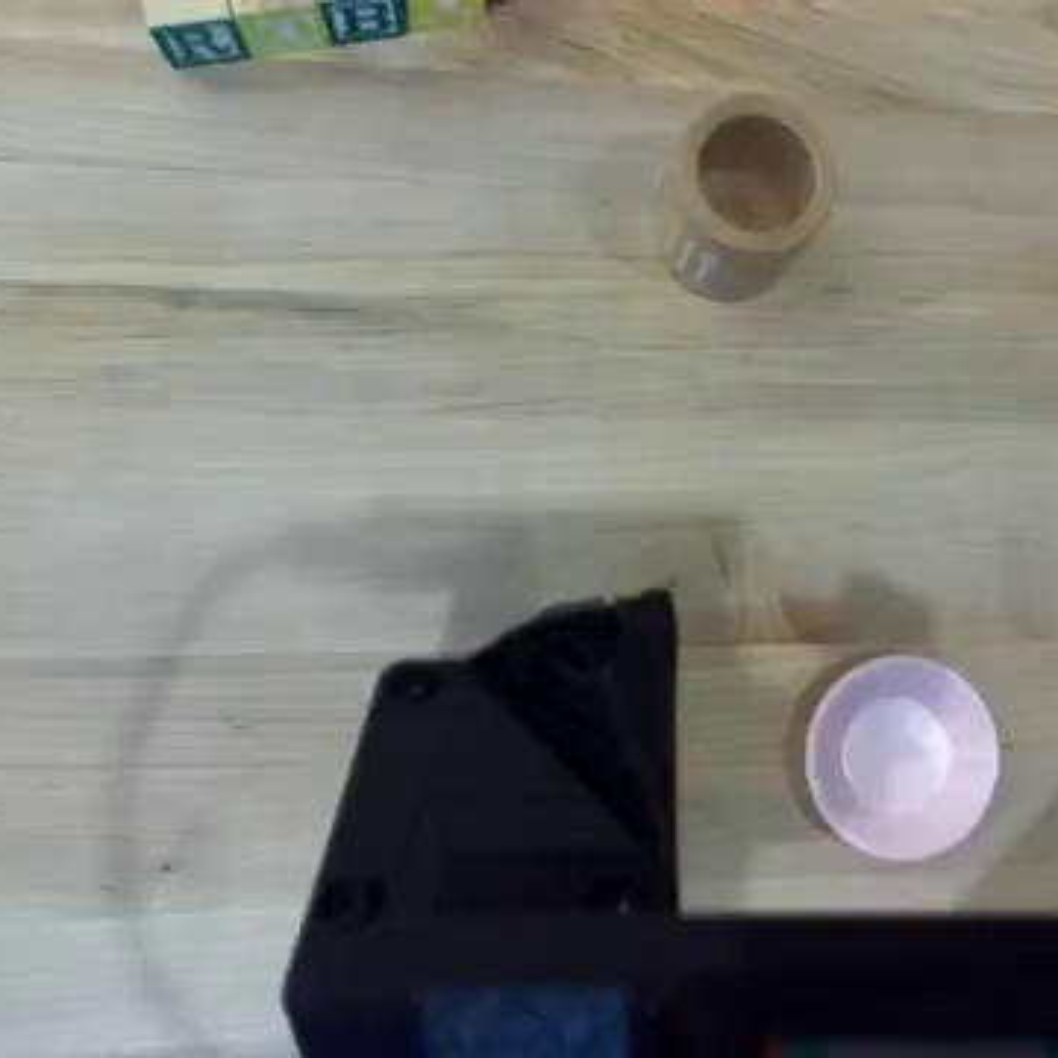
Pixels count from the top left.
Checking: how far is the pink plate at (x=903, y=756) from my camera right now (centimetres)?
42.8 centimetres
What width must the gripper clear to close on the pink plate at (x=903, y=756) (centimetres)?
8.1 centimetres
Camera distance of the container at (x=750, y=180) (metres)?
0.417 metres
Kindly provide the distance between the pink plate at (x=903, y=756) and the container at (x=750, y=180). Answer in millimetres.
235 millimetres
